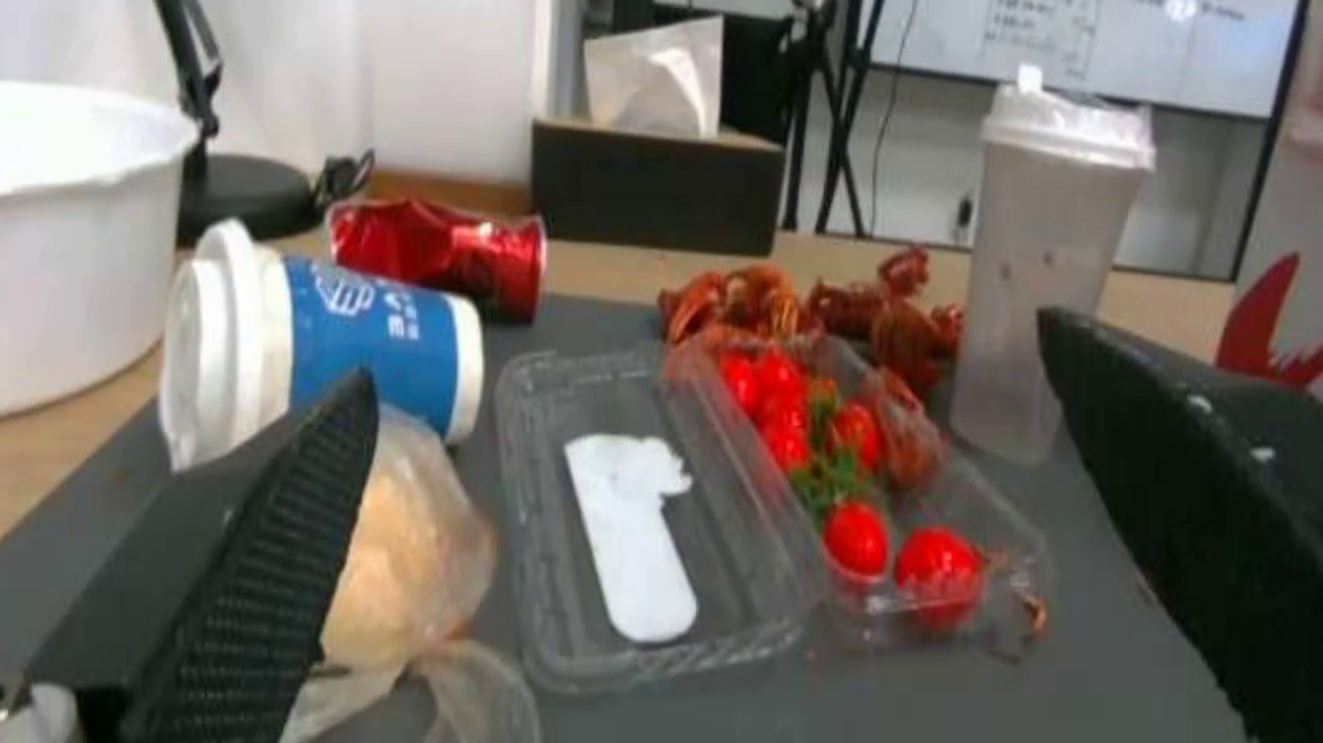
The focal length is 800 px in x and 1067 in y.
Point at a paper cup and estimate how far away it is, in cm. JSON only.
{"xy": [326, 344], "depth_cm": 32.7}
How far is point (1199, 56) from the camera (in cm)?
258.2
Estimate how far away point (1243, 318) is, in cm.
51.2
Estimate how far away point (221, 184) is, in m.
0.649
